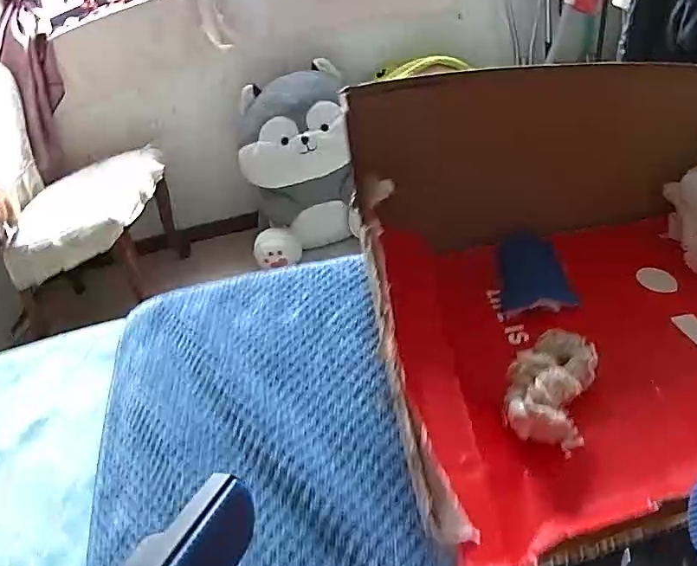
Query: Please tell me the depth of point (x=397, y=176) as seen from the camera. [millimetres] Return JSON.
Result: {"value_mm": 356}
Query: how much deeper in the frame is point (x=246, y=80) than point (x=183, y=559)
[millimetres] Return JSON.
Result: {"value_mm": 1576}
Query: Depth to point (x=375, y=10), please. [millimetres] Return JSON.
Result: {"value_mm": 1565}
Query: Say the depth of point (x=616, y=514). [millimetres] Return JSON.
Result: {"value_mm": 207}
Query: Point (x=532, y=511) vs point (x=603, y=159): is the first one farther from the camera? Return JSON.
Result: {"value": false}
